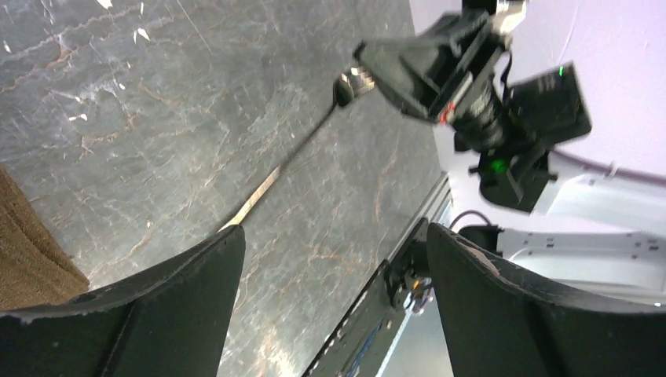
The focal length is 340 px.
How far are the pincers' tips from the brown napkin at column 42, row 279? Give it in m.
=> 0.138
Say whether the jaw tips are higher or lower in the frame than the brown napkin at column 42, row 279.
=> higher
